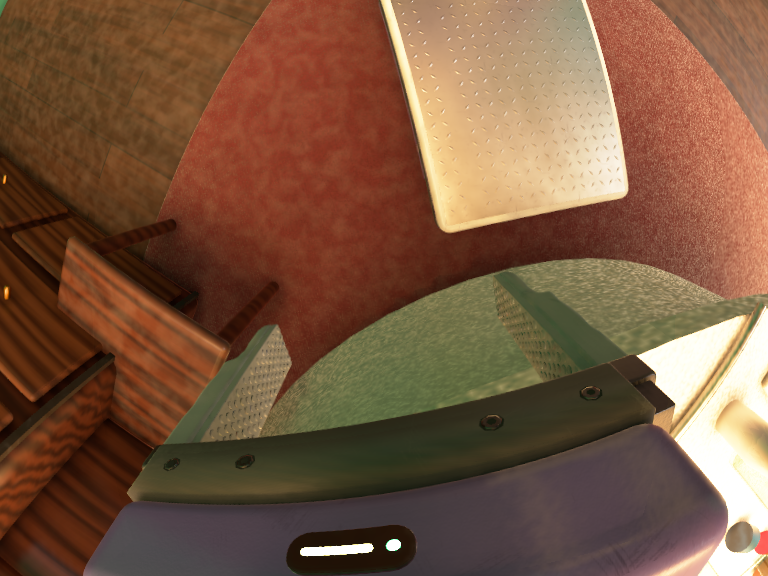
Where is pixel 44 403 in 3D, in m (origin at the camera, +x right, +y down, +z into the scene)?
(-0.609, 0.207, 0.446)

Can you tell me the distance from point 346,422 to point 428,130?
609mm

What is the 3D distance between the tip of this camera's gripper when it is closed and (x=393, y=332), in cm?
60.2

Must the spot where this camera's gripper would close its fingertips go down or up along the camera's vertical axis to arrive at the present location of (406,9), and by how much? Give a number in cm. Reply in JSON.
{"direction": "up", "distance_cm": 63.9}

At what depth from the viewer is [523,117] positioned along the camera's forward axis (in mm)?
740

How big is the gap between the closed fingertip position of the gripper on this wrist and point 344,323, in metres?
0.91

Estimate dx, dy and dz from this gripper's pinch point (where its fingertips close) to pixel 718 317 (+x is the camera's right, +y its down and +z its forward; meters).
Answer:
(0.359, 0.015, 0.100)

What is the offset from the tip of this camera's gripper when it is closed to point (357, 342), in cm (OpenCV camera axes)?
(-6.3, 10.9, 66.7)

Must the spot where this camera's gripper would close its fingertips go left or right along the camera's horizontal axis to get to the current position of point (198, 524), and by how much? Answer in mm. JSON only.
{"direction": "left", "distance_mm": 35}

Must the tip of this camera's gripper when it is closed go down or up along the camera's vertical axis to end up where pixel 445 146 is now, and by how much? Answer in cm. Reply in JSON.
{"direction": "up", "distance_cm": 32.6}

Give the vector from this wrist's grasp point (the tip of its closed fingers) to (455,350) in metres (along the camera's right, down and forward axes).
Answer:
(0.115, 0.085, 0.408)

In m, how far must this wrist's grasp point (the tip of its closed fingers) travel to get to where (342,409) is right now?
0.47

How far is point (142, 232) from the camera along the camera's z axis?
0.82 metres

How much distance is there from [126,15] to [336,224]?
1.06 m

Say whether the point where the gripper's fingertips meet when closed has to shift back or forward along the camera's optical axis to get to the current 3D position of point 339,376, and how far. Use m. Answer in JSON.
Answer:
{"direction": "forward", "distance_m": 0.557}

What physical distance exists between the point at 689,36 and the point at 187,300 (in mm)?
1903

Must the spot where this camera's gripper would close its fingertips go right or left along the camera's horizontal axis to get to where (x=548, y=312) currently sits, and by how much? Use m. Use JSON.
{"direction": "right", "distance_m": 0.056}

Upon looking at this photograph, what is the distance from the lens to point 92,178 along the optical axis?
957 mm

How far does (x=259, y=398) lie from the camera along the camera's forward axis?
0.14 m

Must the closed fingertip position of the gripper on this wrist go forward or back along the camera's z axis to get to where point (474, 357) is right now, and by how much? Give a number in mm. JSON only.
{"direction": "forward", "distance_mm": 365}
